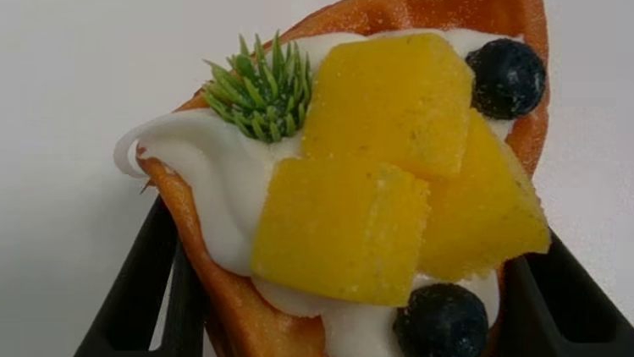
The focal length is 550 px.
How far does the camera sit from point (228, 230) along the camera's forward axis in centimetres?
9.0

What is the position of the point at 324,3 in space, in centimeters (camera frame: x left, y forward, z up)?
(-0.2, 16.3, 5.1)

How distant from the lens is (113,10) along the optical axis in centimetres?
15.9

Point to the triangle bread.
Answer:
(358,229)

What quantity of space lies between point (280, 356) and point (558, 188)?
0.10 meters

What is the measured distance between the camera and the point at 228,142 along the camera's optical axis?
3.58 inches

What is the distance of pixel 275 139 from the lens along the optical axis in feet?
0.30

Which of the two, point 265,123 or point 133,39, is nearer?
point 265,123

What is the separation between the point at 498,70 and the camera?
88 mm

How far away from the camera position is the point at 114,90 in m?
0.15

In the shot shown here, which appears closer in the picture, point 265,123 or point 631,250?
point 265,123

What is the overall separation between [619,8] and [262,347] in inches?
5.85

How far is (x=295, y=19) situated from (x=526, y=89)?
0.09 meters

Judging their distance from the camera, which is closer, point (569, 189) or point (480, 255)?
point (480, 255)

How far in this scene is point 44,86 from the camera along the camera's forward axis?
154 mm

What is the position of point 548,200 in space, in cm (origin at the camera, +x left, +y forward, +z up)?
(-6.5, 15.4, -0.6)

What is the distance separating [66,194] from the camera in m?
0.15

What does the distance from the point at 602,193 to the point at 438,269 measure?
0.09 m
